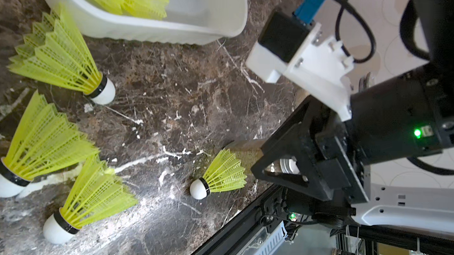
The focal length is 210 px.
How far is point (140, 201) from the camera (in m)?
0.264
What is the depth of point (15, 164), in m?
0.165
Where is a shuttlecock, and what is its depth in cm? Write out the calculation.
Location: (49, 144)
Endpoints: (0, 196), (67, 120)
Size in the image = sqrt((67 - 0)^2 + (196 - 120)^2) = 101 px
Actual size ≈ 7.8 cm
Distance = focal length * actual size / size in the image = 210 * 7.8 / 101 = 16.2 cm
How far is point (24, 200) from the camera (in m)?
0.189
